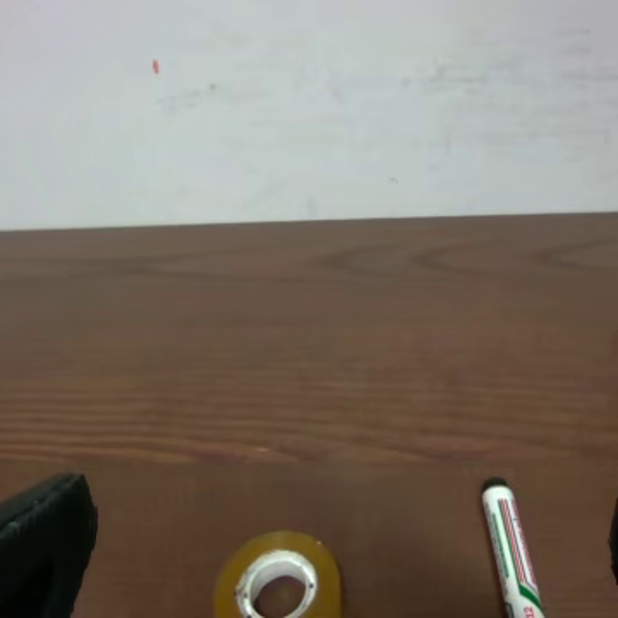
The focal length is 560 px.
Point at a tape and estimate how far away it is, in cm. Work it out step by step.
Position in the image: (280, 555)
Edge pixels: (220, 574), (339, 574)
Span in pixels = 339 - 220 = 119 px
Actual span ≈ 5.3 cm
Distance from the camera = focal length × actual span / span in pixels = 560 × 5.3 / 119 = 24.9 cm
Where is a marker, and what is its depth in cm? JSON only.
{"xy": [498, 498], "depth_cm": 27.4}
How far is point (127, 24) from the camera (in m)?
0.50
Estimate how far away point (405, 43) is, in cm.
49.9
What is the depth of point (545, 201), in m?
0.58
